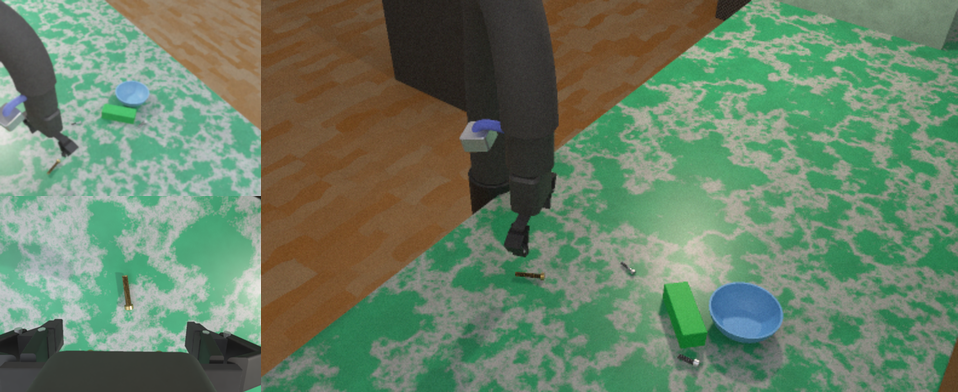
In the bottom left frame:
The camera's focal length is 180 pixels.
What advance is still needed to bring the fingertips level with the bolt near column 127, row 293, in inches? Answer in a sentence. The approach depth from the fingertips to the bolt near column 127, row 293 is about 3.8 in.
